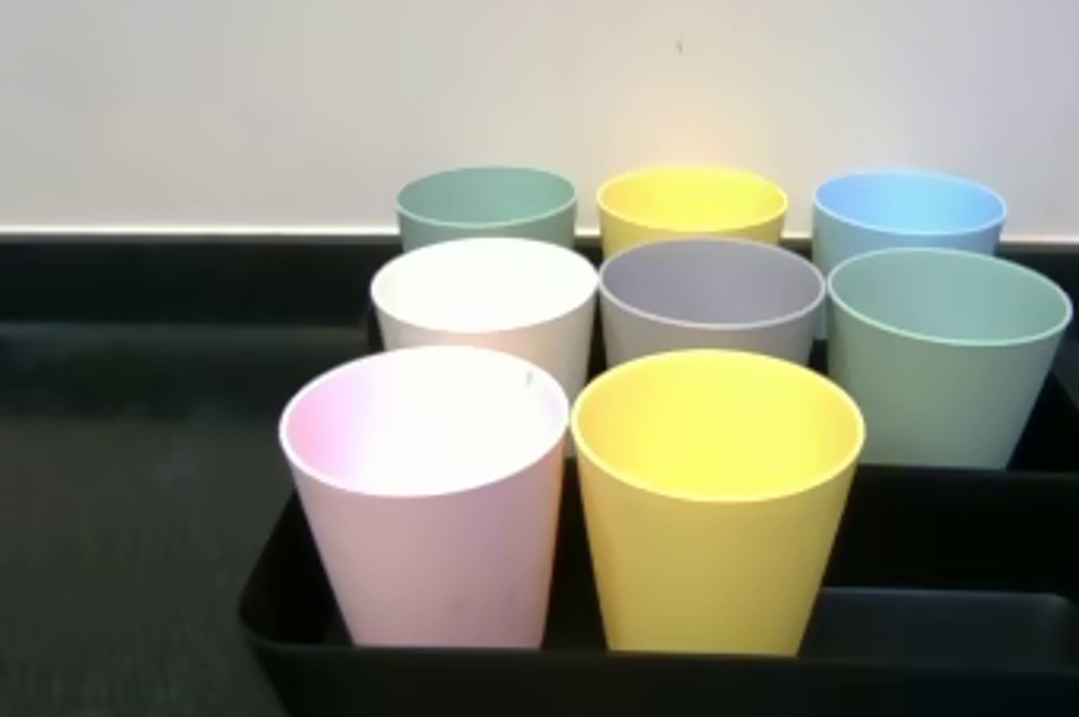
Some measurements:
> From which side should air be blown at the yellow cup located at x=715, y=433 to move it toward the photo's middle, right or left?
right
> For a person standing where the camera is and facing the same way, which hand, right or left, is nearer to the black tray located at x=1020, y=639?
right
> If this image were displayed normally, would the part of the black tray located at x=1020, y=639 show up on the left or right half?
right
> A guess about which side of the yellow cup located at x=715, y=433 the pink cup located at x=426, y=426 is on turned out incorrect. Which side was guessed, right or left?
right
